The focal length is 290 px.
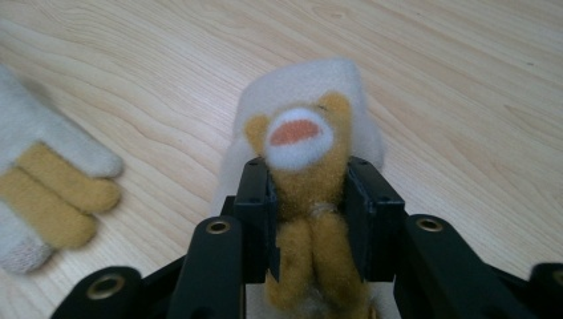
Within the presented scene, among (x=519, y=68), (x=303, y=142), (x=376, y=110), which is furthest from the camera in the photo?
(x=519, y=68)

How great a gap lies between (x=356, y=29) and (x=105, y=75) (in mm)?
212

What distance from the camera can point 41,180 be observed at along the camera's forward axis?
0.559 feet

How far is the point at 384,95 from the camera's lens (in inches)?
8.79

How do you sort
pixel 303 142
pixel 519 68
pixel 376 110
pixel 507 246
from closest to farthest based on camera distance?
pixel 303 142, pixel 507 246, pixel 376 110, pixel 519 68

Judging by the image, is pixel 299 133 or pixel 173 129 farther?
pixel 173 129

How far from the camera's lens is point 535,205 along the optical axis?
18.7 cm

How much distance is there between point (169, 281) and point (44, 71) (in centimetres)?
24.6

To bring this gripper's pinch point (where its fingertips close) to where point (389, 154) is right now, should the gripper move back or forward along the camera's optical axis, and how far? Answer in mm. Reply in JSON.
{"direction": "forward", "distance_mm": 87}

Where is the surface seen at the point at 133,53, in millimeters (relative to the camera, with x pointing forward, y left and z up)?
(235, 121, 86)

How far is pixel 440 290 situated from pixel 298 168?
0.05 m

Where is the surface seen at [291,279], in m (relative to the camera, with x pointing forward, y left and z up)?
(0.082, -0.003, -0.034)

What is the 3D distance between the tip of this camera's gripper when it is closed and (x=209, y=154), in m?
0.10

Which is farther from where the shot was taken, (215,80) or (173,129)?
(215,80)

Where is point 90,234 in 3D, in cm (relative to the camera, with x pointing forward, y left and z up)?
(16.6, 11.0, -4.4)

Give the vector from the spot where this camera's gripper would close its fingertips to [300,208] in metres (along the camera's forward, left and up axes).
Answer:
(-0.024, 0.003, -0.008)

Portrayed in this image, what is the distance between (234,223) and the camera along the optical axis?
6.9 cm

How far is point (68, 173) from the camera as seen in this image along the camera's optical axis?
0.570 ft

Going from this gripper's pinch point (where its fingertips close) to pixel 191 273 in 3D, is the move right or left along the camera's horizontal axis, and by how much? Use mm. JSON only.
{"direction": "left", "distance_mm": 25}

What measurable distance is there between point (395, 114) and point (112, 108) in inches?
8.22

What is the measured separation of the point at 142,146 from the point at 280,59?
0.414ft

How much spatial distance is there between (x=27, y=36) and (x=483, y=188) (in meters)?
0.37

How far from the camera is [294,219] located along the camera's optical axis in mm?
89

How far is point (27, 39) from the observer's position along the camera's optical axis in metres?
0.24

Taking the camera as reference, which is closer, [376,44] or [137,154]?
[137,154]

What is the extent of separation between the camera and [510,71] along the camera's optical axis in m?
0.24

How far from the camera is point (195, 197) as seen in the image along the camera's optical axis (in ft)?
0.60
